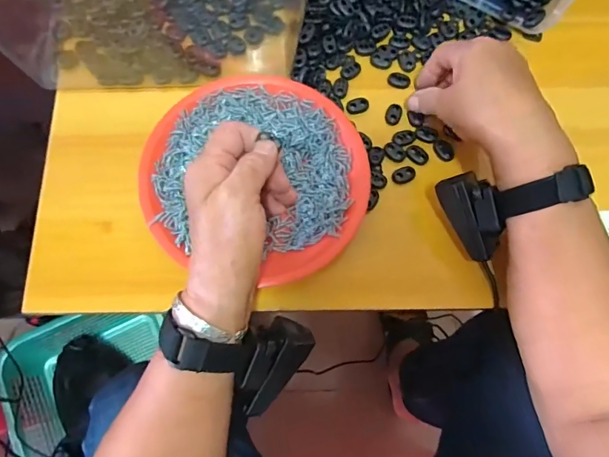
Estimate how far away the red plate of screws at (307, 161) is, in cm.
37.4
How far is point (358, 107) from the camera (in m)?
0.399
